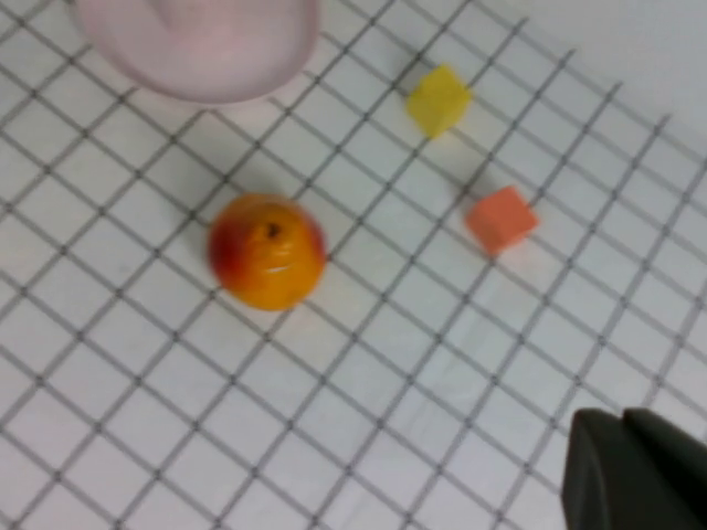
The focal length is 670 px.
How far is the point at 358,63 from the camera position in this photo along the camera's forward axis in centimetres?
51.3

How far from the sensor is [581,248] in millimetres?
490

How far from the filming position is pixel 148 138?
1.560 ft

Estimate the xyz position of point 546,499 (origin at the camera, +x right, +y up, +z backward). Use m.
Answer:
(0.131, -0.148, -0.437)

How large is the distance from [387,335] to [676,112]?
0.294 m

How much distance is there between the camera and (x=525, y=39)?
535mm

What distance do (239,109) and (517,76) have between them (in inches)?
8.57

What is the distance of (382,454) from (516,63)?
31.8 centimetres

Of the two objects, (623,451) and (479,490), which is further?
(479,490)

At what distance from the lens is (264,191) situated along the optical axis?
47.7cm

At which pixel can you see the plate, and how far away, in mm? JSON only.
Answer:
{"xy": [199, 44], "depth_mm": 498}

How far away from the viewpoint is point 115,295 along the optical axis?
445mm

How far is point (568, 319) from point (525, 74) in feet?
0.646

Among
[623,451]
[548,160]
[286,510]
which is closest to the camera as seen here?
[623,451]

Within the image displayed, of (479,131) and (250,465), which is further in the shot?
(479,131)

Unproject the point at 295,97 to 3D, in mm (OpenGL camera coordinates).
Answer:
(-37, 131, -500)

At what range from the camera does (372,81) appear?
510 millimetres

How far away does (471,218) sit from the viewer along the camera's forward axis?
47.7cm
